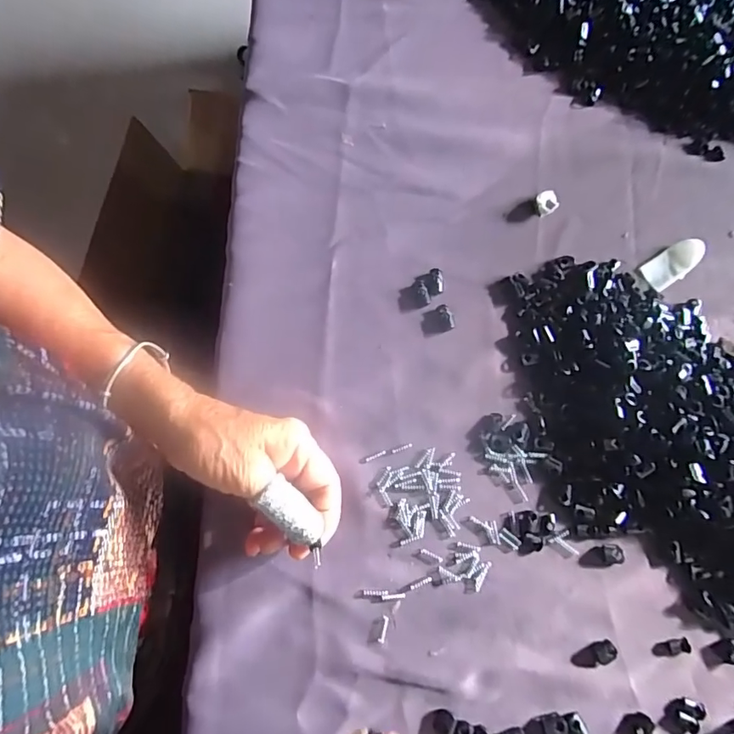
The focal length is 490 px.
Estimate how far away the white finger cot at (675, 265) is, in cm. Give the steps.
Edge pixels: (644, 282), (703, 242)
Actual span ≈ 6.0 cm
Apparent span = √((703 - 644)² + (282 - 242)²) = 71 px
Depth = focal length × actual span / apparent span = 490 × 6.0 / 71 = 41.4 cm
